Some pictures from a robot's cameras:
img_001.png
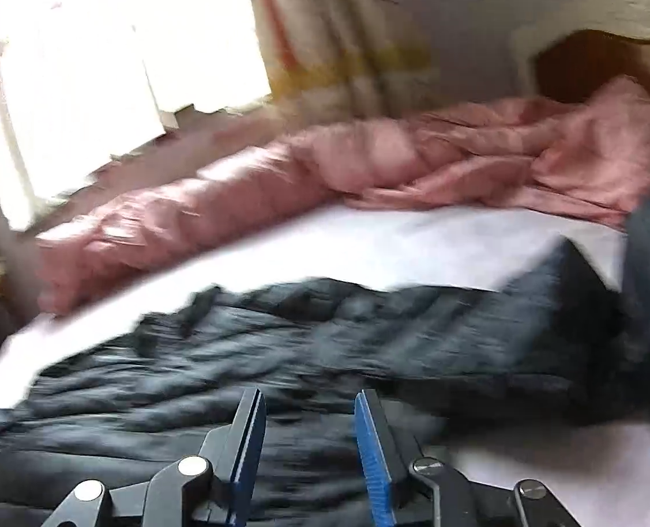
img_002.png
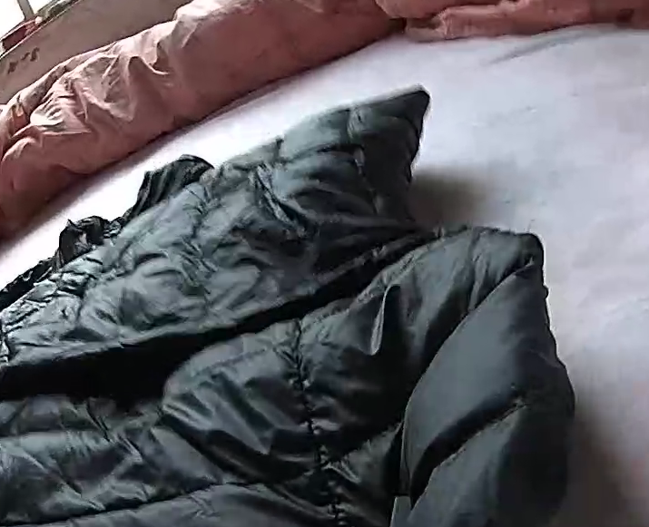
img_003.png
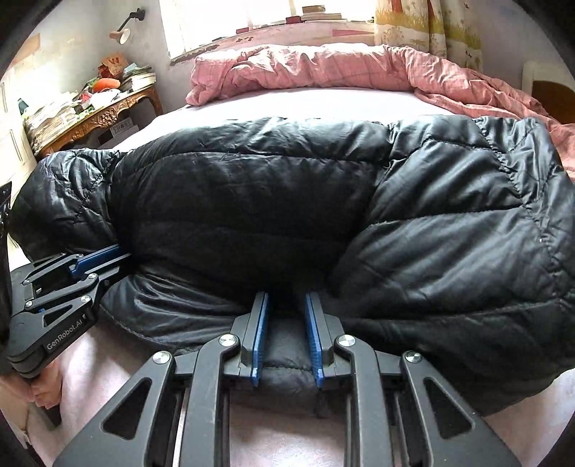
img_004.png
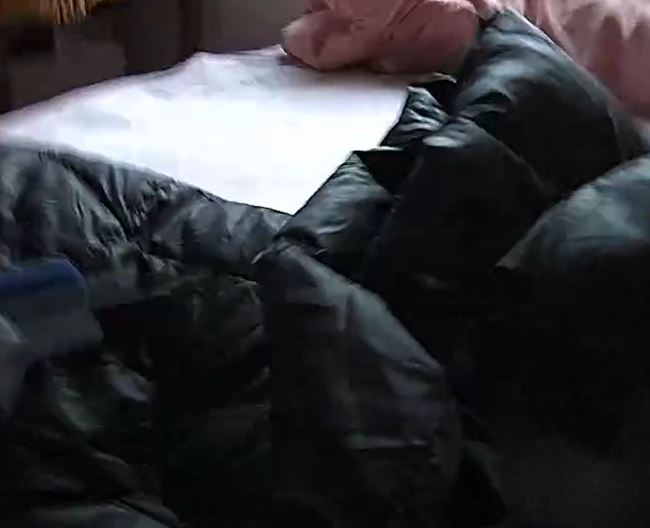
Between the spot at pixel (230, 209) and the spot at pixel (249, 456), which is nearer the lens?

The spot at pixel (249, 456)

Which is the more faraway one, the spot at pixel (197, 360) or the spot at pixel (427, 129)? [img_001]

The spot at pixel (427, 129)

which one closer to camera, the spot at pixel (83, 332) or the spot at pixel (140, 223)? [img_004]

The spot at pixel (83, 332)

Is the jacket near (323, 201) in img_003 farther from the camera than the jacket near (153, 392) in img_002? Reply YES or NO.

NO

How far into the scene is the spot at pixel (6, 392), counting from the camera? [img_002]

0.216m

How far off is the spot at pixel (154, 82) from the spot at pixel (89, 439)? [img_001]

1.384m

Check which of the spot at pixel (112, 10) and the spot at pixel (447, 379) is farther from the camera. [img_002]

The spot at pixel (112, 10)

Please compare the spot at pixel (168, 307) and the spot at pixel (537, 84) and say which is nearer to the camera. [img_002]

The spot at pixel (168, 307)

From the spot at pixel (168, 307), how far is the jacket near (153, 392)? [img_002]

0.042m

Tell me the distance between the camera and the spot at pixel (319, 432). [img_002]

0.153m

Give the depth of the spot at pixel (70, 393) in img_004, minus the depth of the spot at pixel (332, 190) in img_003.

0.079m

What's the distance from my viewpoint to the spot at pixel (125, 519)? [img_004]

0.172m

